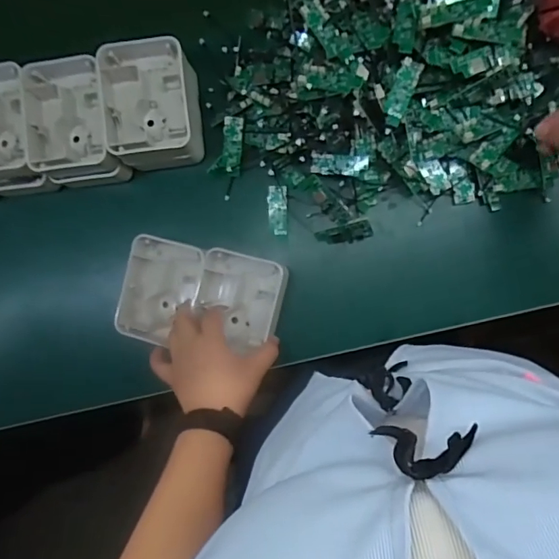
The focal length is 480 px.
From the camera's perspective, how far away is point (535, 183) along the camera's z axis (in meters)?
0.546

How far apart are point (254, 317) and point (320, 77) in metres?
0.285

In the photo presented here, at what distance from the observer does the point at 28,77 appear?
22.09 inches

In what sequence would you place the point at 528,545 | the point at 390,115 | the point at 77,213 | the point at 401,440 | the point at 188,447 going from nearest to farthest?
the point at 528,545, the point at 401,440, the point at 188,447, the point at 390,115, the point at 77,213

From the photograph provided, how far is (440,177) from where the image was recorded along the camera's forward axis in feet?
1.809

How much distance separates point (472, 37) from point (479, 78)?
0.041 metres

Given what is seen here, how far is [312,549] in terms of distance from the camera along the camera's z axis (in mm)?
197

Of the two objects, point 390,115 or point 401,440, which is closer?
point 401,440

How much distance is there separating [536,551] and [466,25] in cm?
48.5

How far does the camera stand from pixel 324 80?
52.3 centimetres

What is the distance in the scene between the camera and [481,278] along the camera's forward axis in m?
0.690

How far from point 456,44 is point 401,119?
0.089 meters

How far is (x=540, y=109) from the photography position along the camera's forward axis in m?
0.540

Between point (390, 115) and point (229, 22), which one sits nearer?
point (390, 115)

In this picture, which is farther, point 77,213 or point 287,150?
point 77,213

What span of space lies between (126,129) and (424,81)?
345mm

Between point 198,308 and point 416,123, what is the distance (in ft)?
1.065

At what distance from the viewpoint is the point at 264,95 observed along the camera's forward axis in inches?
21.77

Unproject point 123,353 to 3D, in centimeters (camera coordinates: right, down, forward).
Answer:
(-31.3, 14.9, 96.4)

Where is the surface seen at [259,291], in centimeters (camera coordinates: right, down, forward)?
(-2.4, 1.4, 57.1)

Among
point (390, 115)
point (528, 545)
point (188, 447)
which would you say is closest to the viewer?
point (528, 545)

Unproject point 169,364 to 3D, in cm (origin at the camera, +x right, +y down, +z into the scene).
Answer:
(-12.3, 9.5, 53.4)

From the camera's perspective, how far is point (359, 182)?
570 mm
